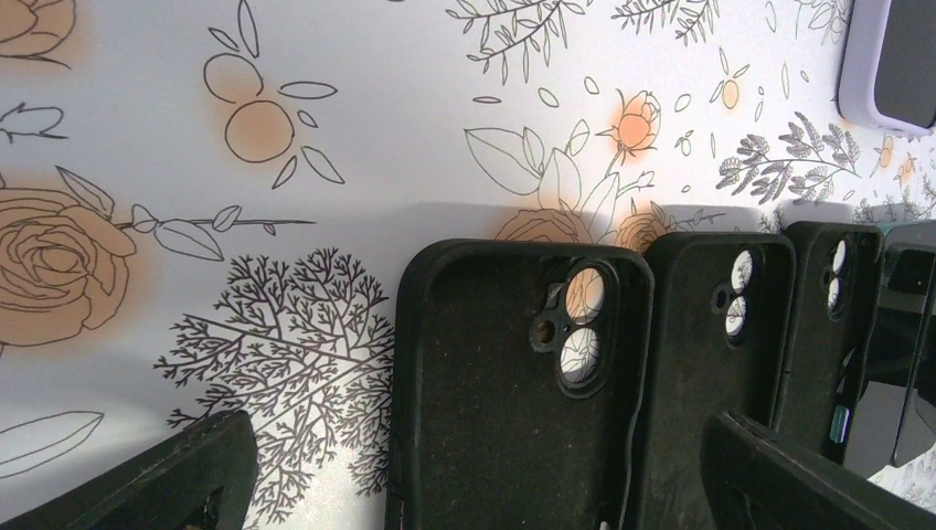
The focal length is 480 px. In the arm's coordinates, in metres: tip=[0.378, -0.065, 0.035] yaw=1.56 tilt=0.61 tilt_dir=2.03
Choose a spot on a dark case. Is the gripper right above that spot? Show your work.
Dark case: pixel (514, 455)
Going straight down, the gripper lands at: (430, 395)
Gap right in the image ≈ 0.025 m
Gap up in the image ≈ -0.025 m
Image right, in the arm's axes = (cos(yaw), sin(yaw)) = (cos(1.56), sin(1.56)) = (0.011, 1.000)
Image up, in the arm's axes = (-sin(yaw), cos(yaw)) = (-1.000, 0.011)
Move = gap right * image right + gap up * image up = 0.025 * (0.011, 1.000) + (-0.025) * (-1.000, 0.011) = (0.025, 0.025) m
New position = tip + move = (0.378, -0.065) + (0.025, 0.025) = (0.403, -0.040) m
Distance to move = sqrt(0.025^2 + 0.025^2) = 0.035 m
Lined up (within 0.02 m)? 0.035 >= 0.02, so no
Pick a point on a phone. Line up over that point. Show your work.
Phone: pixel (889, 66)
Going straight down, the gripper lands at: (430, 395)
Gap right in the image ≈ 0.203 m
Gap up in the image ≈ 0.092 m
Image right, in the arm's axes = (cos(yaw), sin(yaw)) = (cos(1.56), sin(1.56)) = (0.011, 1.000)
Image up, in the arm's axes = (-sin(yaw), cos(yaw)) = (-1.000, 0.011)
Move = gap right * image right + gap up * image up = 0.203 * (0.011, 1.000) + 0.092 * (-1.000, 0.011) = (-0.090, 0.204) m
New position = tip + move = (0.378, -0.065) + (-0.090, 0.204) = (0.288, 0.139) m
Distance to move = sqrt((-0.090)^2 + 0.204^2) = 0.223 m
Lined up already (within 0.02 m)? 0.223 >= 0.02, so no
